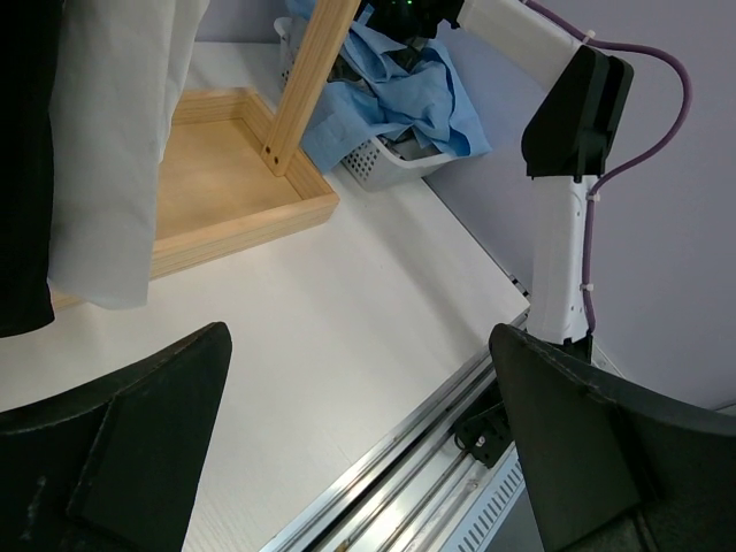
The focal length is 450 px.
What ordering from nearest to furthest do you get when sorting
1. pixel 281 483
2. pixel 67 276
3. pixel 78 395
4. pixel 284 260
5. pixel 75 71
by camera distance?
pixel 78 395 → pixel 75 71 → pixel 67 276 → pixel 281 483 → pixel 284 260

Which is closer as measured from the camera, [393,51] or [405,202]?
[393,51]

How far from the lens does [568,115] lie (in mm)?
460

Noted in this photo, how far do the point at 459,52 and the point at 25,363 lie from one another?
30.86 inches

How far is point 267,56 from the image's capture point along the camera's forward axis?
847 millimetres

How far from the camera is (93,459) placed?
7.4cm

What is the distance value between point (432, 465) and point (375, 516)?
99mm

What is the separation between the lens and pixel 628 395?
0.289 feet

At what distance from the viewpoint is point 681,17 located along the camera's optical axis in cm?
59.5

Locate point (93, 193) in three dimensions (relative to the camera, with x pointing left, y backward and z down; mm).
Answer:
(141, -227, -44)

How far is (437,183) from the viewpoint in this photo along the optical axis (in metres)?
0.920

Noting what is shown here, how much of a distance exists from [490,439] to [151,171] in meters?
0.508

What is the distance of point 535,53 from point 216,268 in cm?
44.2

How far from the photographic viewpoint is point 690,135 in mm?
632

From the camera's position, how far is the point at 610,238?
753 millimetres

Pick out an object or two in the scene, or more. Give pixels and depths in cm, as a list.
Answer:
- white container (380, 163): 71.2 cm

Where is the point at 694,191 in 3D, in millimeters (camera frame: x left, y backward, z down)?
(-478, -654, -131)

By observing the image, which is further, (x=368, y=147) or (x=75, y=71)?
(x=368, y=147)
